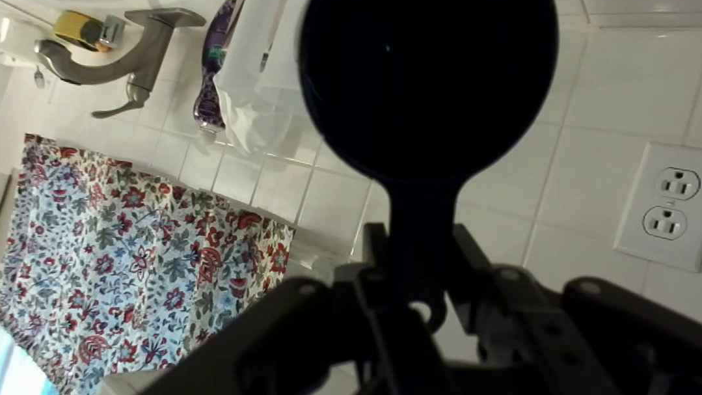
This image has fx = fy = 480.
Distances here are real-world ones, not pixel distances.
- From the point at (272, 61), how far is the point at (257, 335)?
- It's about 29.0 cm.
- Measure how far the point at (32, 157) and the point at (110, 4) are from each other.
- ~41.8 cm
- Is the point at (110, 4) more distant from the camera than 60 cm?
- yes
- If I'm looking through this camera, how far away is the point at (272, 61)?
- Estimated at 35.6 cm.
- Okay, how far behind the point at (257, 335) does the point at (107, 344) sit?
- Something like 77.3 cm.
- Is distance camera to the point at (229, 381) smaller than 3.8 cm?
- no
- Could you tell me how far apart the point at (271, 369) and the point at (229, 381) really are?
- They're about 1.4 cm apart.
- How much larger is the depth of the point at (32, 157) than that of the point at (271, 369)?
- The point at (32, 157) is 100.1 cm farther back.
